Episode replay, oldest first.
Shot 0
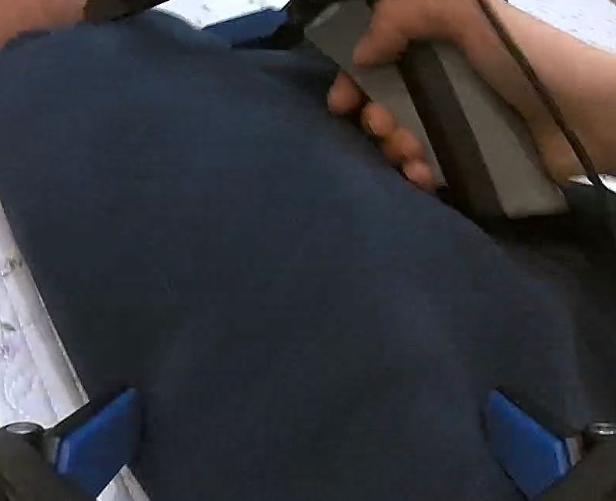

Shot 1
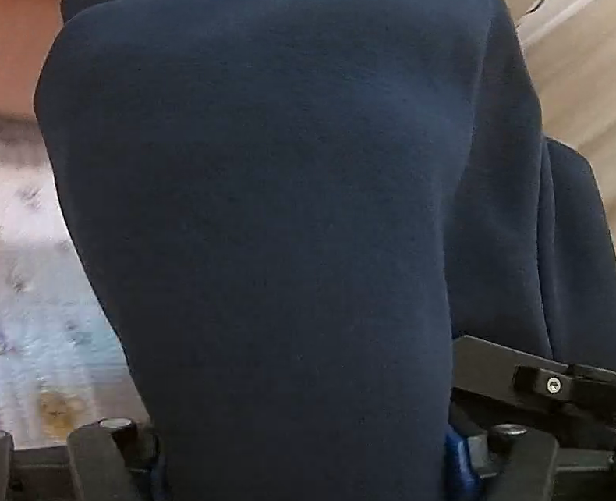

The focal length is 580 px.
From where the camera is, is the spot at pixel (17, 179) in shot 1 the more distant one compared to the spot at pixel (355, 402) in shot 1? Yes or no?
yes
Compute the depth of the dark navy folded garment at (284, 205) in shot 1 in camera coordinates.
It's roughly 108 millimetres from the lens.
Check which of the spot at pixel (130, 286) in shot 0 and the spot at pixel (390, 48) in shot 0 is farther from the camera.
Probably the spot at pixel (390, 48) in shot 0.
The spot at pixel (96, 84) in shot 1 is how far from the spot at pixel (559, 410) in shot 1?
I get 146 millimetres.
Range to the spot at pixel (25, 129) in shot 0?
Looks like 211 millimetres.
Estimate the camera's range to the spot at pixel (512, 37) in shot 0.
Somewhere near 188 millimetres.
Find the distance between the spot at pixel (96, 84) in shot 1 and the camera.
Roughly 114 millimetres from the viewpoint.
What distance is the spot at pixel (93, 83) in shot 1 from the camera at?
Estimated at 114 millimetres.
